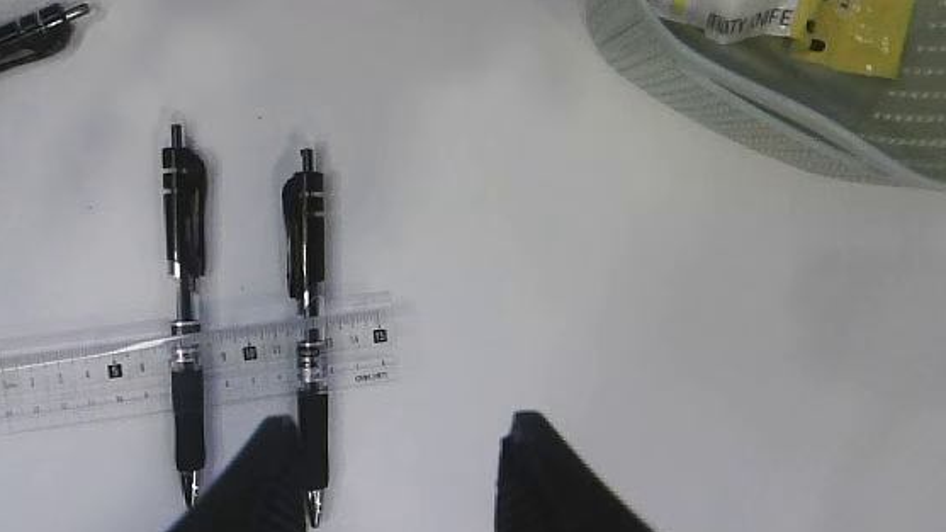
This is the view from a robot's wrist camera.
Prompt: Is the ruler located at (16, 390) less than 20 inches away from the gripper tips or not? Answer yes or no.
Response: Yes.

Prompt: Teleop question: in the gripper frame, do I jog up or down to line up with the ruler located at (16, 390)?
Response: Down.

